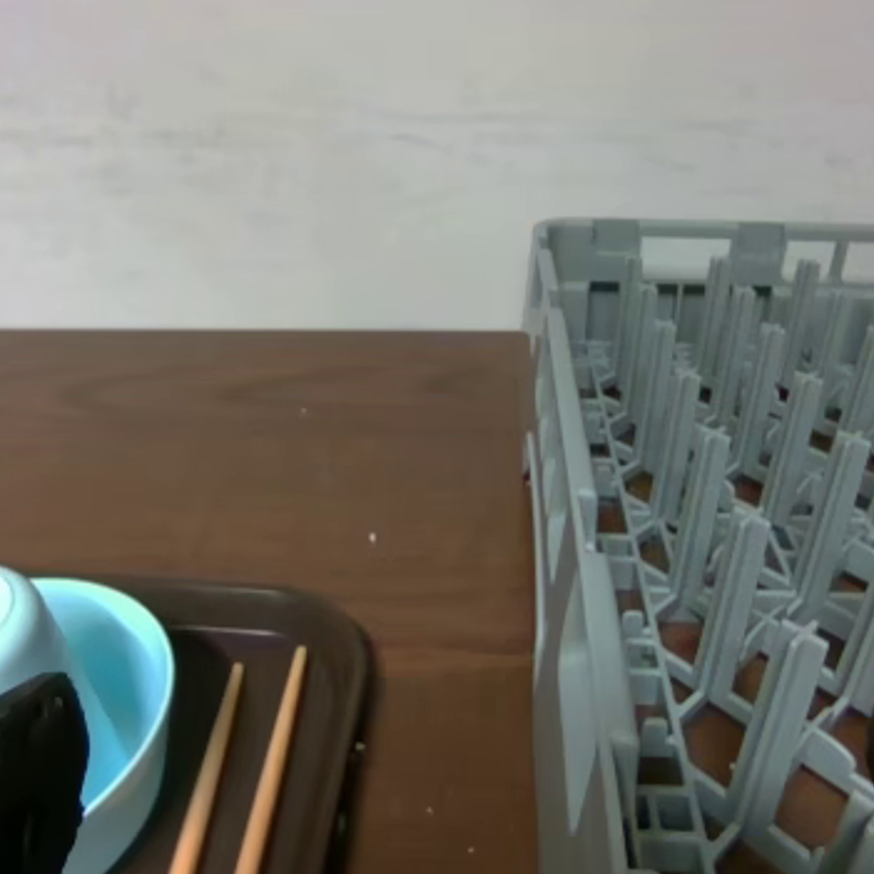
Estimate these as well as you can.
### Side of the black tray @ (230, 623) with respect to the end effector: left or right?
left

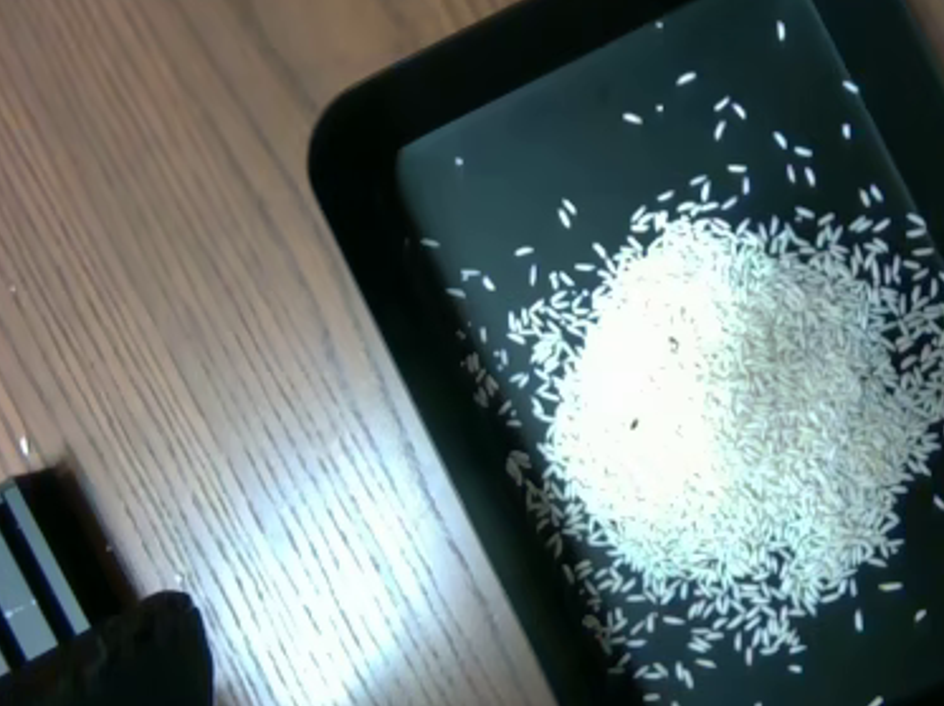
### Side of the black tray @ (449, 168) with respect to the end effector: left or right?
left

